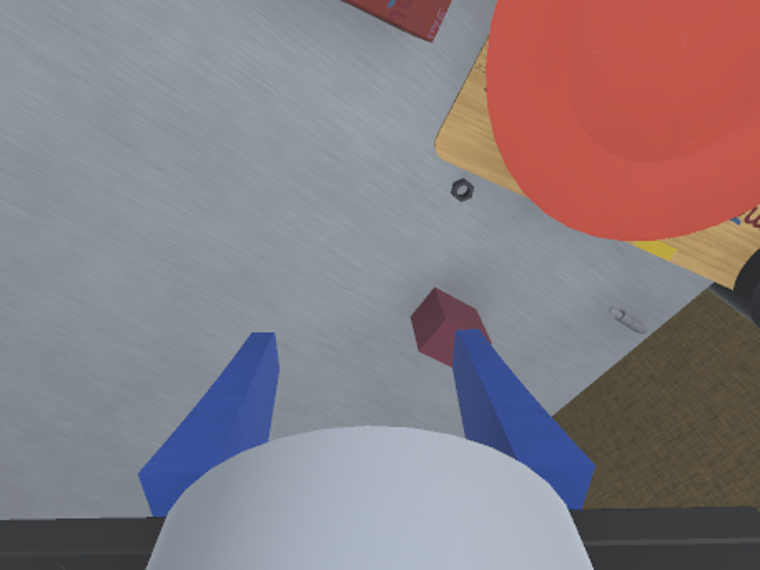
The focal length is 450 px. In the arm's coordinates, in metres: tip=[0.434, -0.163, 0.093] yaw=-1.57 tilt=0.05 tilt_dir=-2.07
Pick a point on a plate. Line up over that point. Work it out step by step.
Plate: pixel (646, 77)
Where the gripper would land: (349, 156)
Gap right in the image ≈ 0.178 m
Gap up in the image ≈ 0.044 m
Image right, in the arm's axes = (cos(yaw), sin(yaw)) = (cos(-1.57), sin(-1.57)) = (0.001, -1.000)
Image up, in the arm's axes = (-sin(yaw), cos(yaw)) = (1.000, 0.001)
Move = gap right * image right + gap up * image up = 0.178 * (0.001, -1.000) + 0.044 * (1.000, 0.001) = (0.044, -0.178) m
Target = tip + move = (0.434, -0.163) + (0.044, -0.178) = (0.478, -0.341) m
Length of the move = sqrt(0.044^2 + (-0.178)^2) = 0.183 m
Lined up to begin with (within 0.02 m)? 0.183 >= 0.02, so no
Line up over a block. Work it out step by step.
Block: pixel (441, 324)
Where the gripper would land: (349, 156)
Gap right in the image ≈ 0.057 m
Gap up in the image ≈ -0.106 m
Image right, in the arm's axes = (cos(yaw), sin(yaw)) = (cos(-1.57), sin(-1.57)) = (0.001, -1.000)
Image up, in the arm's axes = (-sin(yaw), cos(yaw)) = (1.000, 0.001)
Move = gap right * image right + gap up * image up = 0.057 * (0.001, -1.000) + (-0.106) * (1.000, 0.001) = (-0.106, -0.057) m
Target = tip + move = (0.434, -0.163) + (-0.106, -0.057) = (0.328, -0.220) m
Length of the move = sqrt((-0.106)^2 + (-0.057)^2) = 0.120 m
Lined up to begin with (within 0.02 m)? 0.120 >= 0.02, so no
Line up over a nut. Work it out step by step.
Nut: pixel (458, 185)
Where the gripper would land: (349, 156)
Gap right in the image ≈ 0.070 m
Gap up in the image ≈ -0.020 m
Image right, in the arm's axes = (cos(yaw), sin(yaw)) = (cos(-1.57), sin(-1.57)) = (0.001, -1.000)
Image up, in the arm's axes = (-sin(yaw), cos(yaw)) = (1.000, 0.001)
Move = gap right * image right + gap up * image up = 0.070 * (0.001, -1.000) + (-0.020) * (1.000, 0.001) = (-0.020, -0.070) m
Target = tip + move = (0.434, -0.163) + (-0.020, -0.070) = (0.414, -0.233) m
Length of the move = sqrt((-0.020)^2 + (-0.070)^2) = 0.073 m
Lined up to begin with (within 0.02 m)? 0.073 >= 0.02, so no
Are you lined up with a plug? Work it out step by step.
Plug: pixel (627, 321)
Where the gripper would land: (349, 156)
Gap right in the image ≈ 0.213 m
Gap up in the image ≈ -0.136 m
Image right, in the arm's axes = (cos(yaw), sin(yaw)) = (cos(-1.57), sin(-1.57)) = (0.001, -1.000)
Image up, in the arm's axes = (-sin(yaw), cos(yaw)) = (1.000, 0.001)
Move = gap right * image right + gap up * image up = 0.213 * (0.001, -1.000) + (-0.136) * (1.000, 0.001) = (-0.136, -0.213) m
Target = tip + move = (0.434, -0.163) + (-0.136, -0.213) = (0.298, -0.376) m
Length of the move = sqrt((-0.136)^2 + (-0.213)^2) = 0.253 m
Lined up (within 0.02 m)? 0.253 >= 0.02, so no
